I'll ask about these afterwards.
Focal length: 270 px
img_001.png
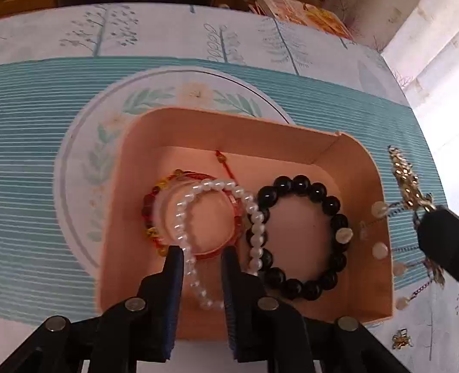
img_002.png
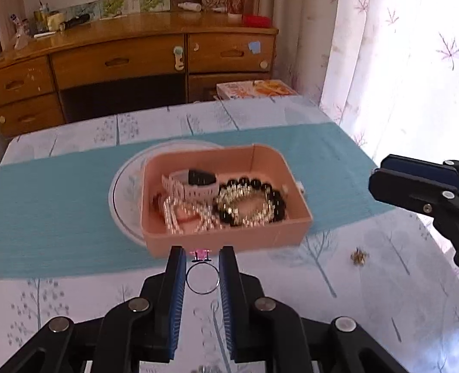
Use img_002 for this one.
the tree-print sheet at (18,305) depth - 20 centimetres
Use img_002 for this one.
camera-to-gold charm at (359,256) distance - 28 centimetres
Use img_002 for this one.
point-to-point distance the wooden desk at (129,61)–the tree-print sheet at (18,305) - 82 centimetres
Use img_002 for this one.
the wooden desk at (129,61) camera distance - 79 centimetres
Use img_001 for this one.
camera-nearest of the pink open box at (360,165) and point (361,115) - The pink open box at (360,165)
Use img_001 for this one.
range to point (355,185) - 19 centimetres
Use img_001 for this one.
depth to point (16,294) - 12 centimetres
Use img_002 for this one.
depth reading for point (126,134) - 42 centimetres
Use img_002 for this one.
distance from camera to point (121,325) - 6 centimetres
